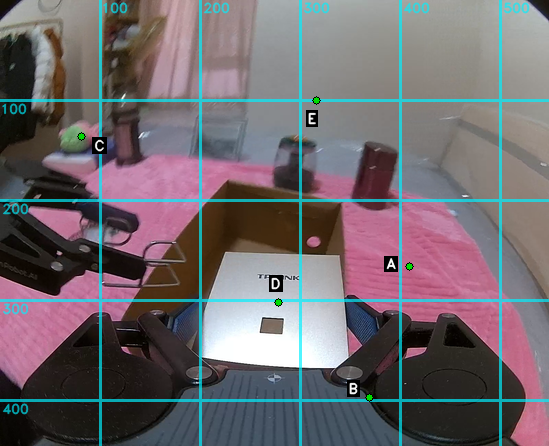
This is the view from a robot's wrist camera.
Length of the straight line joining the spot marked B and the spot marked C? 1217 millimeters.
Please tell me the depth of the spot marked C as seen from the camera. 806 millimeters.
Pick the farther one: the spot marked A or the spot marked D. The spot marked A.
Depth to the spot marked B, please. 47 millimeters.
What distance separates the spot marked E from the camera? 1295 millimeters.
